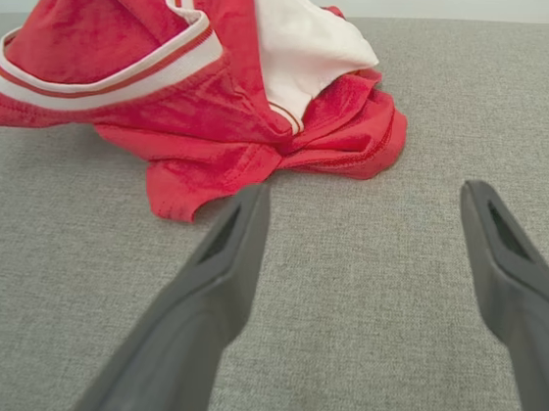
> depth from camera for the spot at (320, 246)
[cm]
21.9 cm from the camera.
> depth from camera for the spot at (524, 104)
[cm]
27.7 cm from the camera.
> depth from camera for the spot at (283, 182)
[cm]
25.0 cm from the camera.
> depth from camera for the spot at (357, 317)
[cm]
19.2 cm from the camera.
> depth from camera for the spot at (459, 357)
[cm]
17.3 cm from the camera.
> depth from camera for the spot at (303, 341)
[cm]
19.1 cm from the camera.
